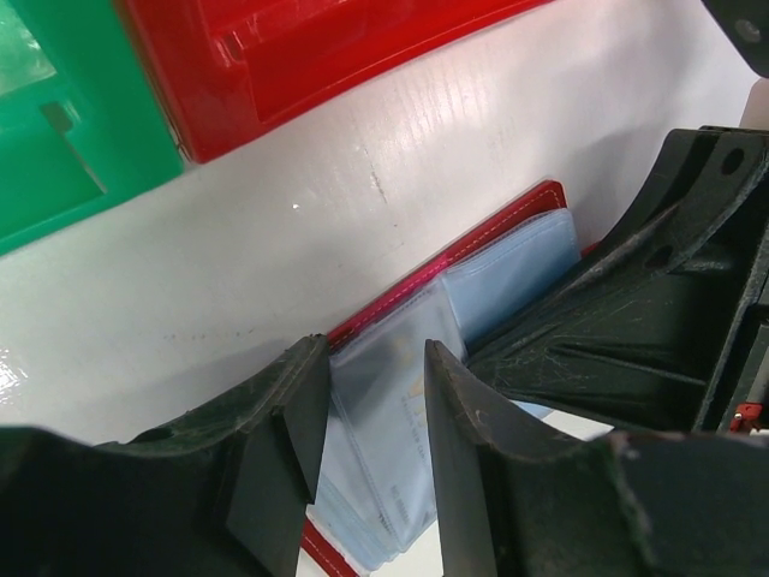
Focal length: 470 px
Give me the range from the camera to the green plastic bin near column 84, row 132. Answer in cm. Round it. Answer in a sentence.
Seen from the camera, the green plastic bin near column 84, row 132 lies at a depth of 8 cm.
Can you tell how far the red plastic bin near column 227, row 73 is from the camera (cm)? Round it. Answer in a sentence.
In camera coordinates, the red plastic bin near column 227, row 73 has a depth of 8 cm.
